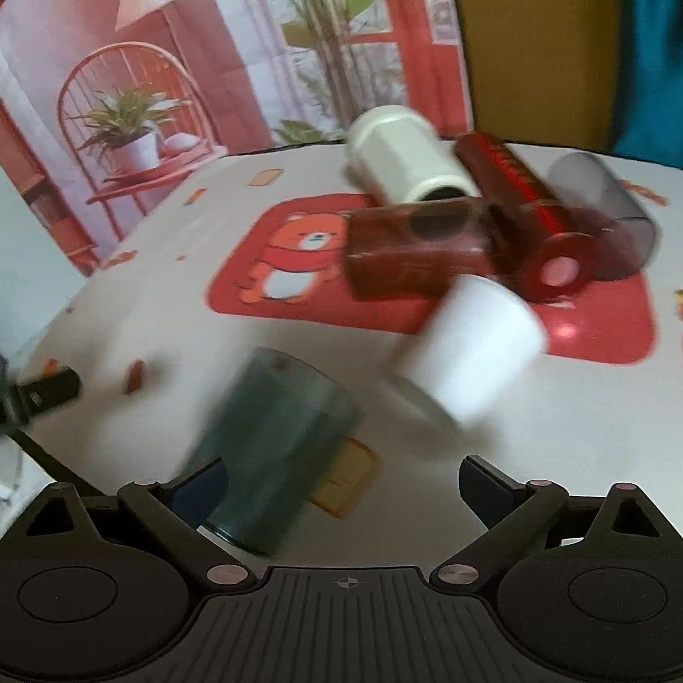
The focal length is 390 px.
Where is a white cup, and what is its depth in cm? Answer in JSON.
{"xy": [483, 335], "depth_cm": 18.4}
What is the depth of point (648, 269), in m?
0.24
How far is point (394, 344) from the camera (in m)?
0.26
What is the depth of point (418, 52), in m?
0.49
